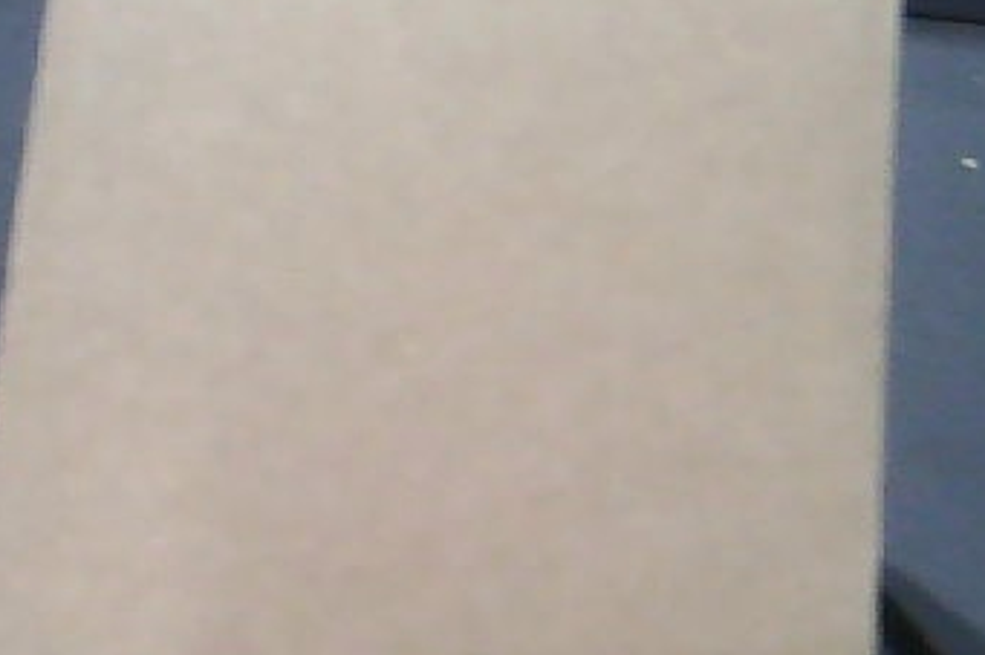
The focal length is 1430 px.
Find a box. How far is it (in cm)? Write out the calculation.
Location: (443, 367)
Endpoints: (4, 292), (884, 333)
Apparent size = sqrt((884 - 4)**2 + (333 - 292)**2) = 881 px
Real size ~ 5.1 cm
Depth = focal length * real size / apparent size = 1430 * 5.1 / 881 = 8.3 cm
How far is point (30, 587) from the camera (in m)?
0.082
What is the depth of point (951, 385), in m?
0.644
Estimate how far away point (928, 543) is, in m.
0.560
